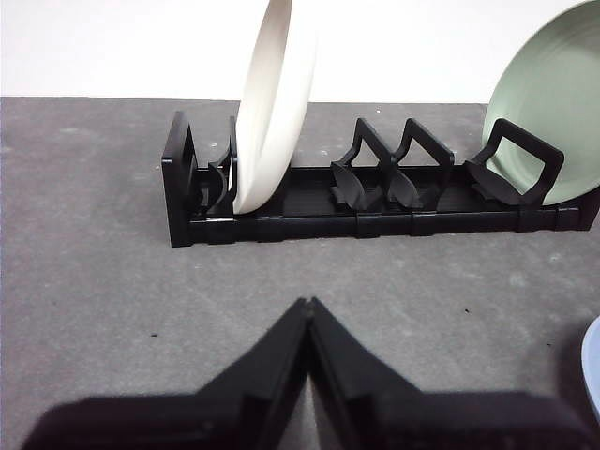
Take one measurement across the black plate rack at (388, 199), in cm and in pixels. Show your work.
Real span ≈ 34.4 cm
Opposite edges: (164, 179), (562, 163)
Span in pixels = √((562 − 164)² + (179 − 163)²) = 398 px
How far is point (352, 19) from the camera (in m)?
0.680
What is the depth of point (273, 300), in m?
0.309
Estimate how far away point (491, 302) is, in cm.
32.2
